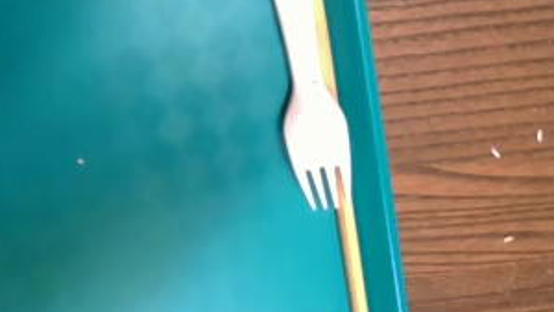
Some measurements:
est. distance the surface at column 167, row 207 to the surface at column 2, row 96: 7.1cm
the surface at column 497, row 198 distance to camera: 29.1cm
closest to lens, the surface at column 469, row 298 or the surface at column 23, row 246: the surface at column 23, row 246
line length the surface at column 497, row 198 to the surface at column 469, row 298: 5.6cm
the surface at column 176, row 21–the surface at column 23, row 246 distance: 10.4cm
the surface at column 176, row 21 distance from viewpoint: 23.1cm
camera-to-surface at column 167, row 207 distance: 24.8cm
